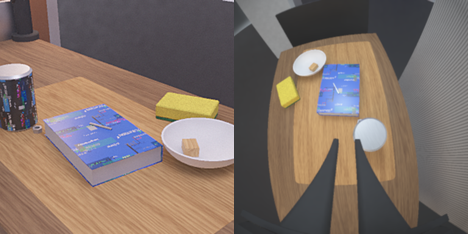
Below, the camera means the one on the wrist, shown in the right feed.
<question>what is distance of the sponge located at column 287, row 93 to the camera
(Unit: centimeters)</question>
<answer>36.9 centimeters.</answer>
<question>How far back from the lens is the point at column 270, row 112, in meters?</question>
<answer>0.384 meters.</answer>
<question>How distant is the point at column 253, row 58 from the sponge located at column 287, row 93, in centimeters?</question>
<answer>220.6 centimeters.</answer>
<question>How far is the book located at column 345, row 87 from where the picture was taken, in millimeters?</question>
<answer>362 millimeters.</answer>
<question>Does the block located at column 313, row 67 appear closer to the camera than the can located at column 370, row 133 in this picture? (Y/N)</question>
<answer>N.</answer>
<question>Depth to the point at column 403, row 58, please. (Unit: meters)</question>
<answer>1.242 meters.</answer>
